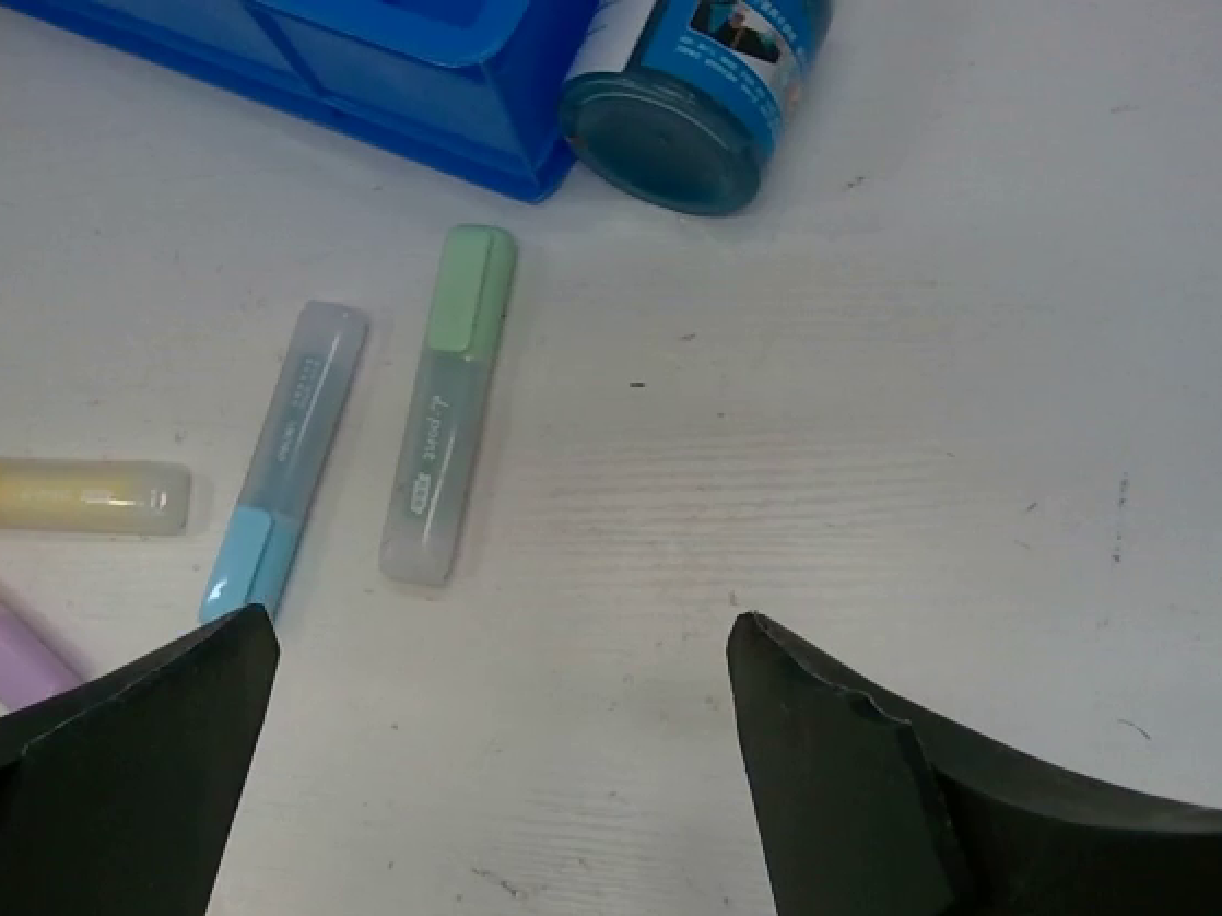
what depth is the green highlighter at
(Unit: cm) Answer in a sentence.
The camera sees the green highlighter at a depth of 27.2 centimeters.
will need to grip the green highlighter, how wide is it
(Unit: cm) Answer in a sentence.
For the green highlighter, the width is 2.4 centimeters.
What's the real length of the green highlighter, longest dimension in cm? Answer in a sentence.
The physical length of the green highlighter comes to roughly 11.7 centimeters.
